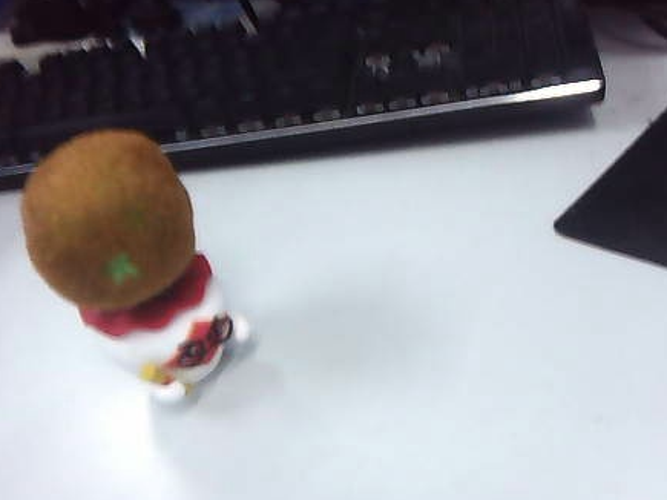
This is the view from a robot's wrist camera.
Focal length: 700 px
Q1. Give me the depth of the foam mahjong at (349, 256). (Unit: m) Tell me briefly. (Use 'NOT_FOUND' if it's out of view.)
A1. NOT_FOUND

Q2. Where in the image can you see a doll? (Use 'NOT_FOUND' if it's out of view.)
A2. (167, 339)

